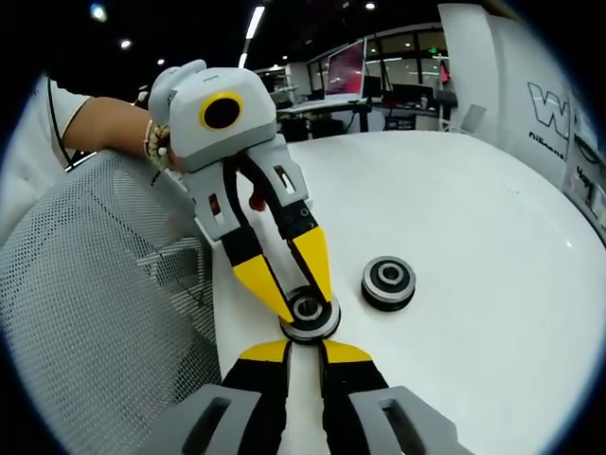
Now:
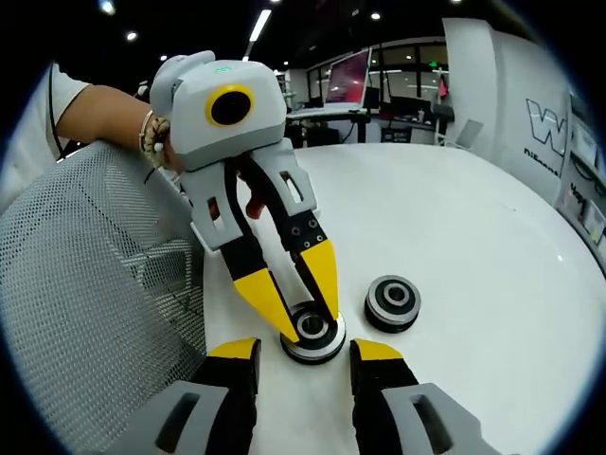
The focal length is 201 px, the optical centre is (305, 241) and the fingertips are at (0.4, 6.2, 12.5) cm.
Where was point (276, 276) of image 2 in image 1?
[274, 262]
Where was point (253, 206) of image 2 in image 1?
[256, 199]
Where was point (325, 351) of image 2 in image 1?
[320, 331]
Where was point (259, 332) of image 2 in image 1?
[261, 315]
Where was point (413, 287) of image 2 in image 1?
[407, 266]
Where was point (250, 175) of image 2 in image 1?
[249, 171]
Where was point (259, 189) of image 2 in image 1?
[259, 183]
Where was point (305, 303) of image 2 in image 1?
[302, 288]
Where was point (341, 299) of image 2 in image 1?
[335, 281]
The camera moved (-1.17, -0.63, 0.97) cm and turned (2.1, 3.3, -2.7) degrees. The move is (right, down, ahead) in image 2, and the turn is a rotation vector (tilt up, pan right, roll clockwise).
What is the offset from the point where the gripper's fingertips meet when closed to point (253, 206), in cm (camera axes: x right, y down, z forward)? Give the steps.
Match in image 1: (256, 199)
Lens distortion: small
With the camera's turn undone = (256, 199) rotated by (-2.1, -3.3, 2.7) degrees = (246, 203)
Shift in x = 246 − 253 = -7 px, too small to triangulate
Depth ≈ 17.1 cm
Right of the camera ≈ -4.6 cm
Down from the camera ≈ -3.1 cm
From the fingertips = (right, down, depth) − fingertips = (-4.6, -3.1, 17.1) − (0.4, 6.2, 12.5) = (-5.0, -9.3, 4.6) cm
If I closed now, would that point be between the fingertips? no
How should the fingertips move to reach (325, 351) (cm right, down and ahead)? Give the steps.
Match in image 1: (320, 331)
Lens distortion: large, but it has little effect on this depth
With the camera's turn undone = (320, 331) rotated by (-2.1, -3.3, 2.7) degrees = (304, 340)
Shift in x = 304 − 325 = -21 px
Pixels from centre = 304 − 305 = -1 px
Depth = (focal length × move right − pixels from centre × move ahead) / shift = (201 × (-1.17) − (-1) × 0.97) / (-21) = (-235.17 − (-0.97)) / (-21) = -234.2 / (-21) = 11.2 cm
Right of the camera ≈ 1.2 cm
Down from the camera ≈ 6.9 cm
From the fingertips = (right, down, depth) − fingertips = (1.2, 6.9, 11.2) − (0.4, 6.2, 12.5) = (0.8, 0.7, -1.3) cm
If I closed now, would that point be between the fingertips? yes
